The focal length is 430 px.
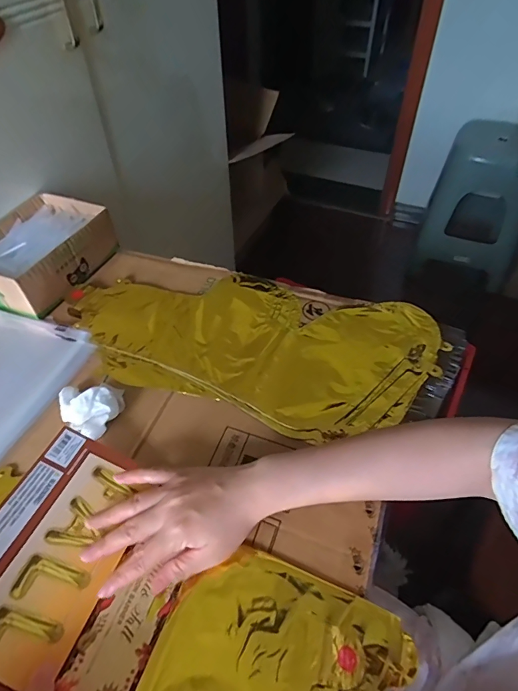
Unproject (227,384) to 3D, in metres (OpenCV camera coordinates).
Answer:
(-0.036, 0.045, 0.492)

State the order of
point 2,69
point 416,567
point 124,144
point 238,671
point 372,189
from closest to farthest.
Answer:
point 238,671, point 2,69, point 416,567, point 124,144, point 372,189

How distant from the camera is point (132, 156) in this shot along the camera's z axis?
135.7cm

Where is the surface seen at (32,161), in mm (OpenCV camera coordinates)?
(-354, -287, 670)

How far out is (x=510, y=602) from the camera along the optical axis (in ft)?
3.256

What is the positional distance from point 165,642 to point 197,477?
0.125 metres

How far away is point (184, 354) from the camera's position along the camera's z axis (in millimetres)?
525

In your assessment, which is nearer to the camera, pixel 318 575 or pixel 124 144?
pixel 318 575

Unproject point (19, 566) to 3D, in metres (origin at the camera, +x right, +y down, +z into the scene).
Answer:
(-0.188, 0.173, 0.336)

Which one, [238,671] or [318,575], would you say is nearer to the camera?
[238,671]

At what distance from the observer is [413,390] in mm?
500

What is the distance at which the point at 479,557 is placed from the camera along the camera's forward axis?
3.389 ft

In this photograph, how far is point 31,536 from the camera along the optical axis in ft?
1.152

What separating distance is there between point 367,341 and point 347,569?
264 millimetres

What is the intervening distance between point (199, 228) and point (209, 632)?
1315 millimetres

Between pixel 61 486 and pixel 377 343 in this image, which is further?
pixel 377 343

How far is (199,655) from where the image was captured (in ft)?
1.080

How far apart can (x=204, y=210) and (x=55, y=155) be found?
760mm

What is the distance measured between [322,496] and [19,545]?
24.9 centimetres

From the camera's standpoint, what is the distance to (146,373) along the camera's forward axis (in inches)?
20.06

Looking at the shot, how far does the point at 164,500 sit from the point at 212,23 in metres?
1.150

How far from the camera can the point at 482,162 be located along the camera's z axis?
181.0cm

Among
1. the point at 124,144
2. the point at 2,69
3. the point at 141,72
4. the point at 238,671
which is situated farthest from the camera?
the point at 124,144
